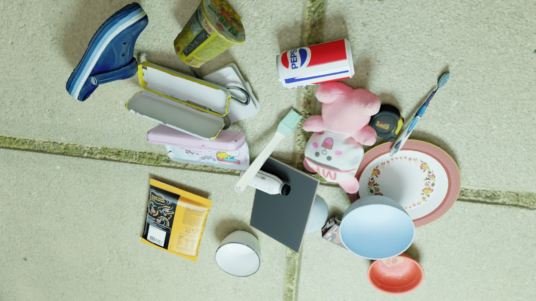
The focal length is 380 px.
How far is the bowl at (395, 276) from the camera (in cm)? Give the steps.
Edges: (367, 273), (424, 273)
Physical span across the line of sight ≈ 13.7 cm
Span in the image = 424 - 367 = 57 px
Depth = focal length · physical span / span in the image = 380 · 13.7 / 57 = 91.3 cm
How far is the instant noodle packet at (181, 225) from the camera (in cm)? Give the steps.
Edges: (149, 179), (195, 261)
Physical span across the line of sight ≈ 23.9 cm
Span in the image = √((195 - 149)² + (261 - 179)²) = 94 px
Depth = focal length · physical span / span in the image = 380 · 23.9 / 94 = 96.6 cm
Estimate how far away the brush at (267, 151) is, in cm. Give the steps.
Edges: (298, 113), (234, 190)
Physical span across the line of sight ≈ 21.1 cm
Span in the image = √((298 - 234)² + (190 - 113)²) = 100 px
Depth = focal length · physical span / span in the image = 380 · 21.1 / 100 = 80.2 cm
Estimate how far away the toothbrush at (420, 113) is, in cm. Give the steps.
Edges: (449, 71), (389, 155)
Physical span across the line of sight ≈ 19.4 cm
Span in the image = √((449 - 389)² + (155 - 71)²) = 103 px
Depth = focal length · physical span / span in the image = 380 · 19.4 / 103 = 71.6 cm
